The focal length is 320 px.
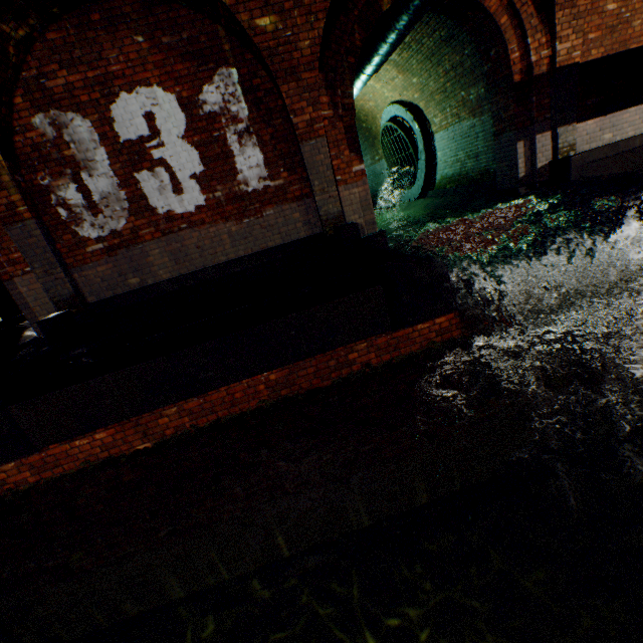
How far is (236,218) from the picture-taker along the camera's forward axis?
19.6ft

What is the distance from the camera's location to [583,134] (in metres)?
6.65

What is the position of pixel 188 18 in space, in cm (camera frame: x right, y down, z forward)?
(-206, -469, 497)

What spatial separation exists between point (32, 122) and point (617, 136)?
10.9 m

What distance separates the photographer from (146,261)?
591 cm

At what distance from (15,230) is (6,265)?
2.23 feet

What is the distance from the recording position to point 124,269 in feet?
19.3

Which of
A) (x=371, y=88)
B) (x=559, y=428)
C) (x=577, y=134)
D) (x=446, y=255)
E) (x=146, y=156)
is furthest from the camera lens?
(x=371, y=88)

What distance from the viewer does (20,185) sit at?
511 centimetres

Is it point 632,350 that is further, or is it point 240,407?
point 632,350

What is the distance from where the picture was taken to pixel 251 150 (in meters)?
5.67

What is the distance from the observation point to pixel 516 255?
526 cm

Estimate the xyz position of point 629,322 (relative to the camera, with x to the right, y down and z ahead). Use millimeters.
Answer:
(5246, 9, 5477)

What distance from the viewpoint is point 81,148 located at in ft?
17.1

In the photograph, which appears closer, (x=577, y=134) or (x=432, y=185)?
(x=577, y=134)

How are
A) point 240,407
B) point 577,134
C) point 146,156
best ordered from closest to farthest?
1. point 240,407
2. point 146,156
3. point 577,134

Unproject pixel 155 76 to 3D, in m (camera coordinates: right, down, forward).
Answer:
(-2.65, -3.89, 5.12)

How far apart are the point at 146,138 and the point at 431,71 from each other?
787cm

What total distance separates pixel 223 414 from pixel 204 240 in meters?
3.23

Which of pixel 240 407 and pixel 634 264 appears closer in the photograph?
pixel 240 407

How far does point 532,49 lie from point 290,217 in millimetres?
5367

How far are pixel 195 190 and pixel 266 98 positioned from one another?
1.97m

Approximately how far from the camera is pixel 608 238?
479cm
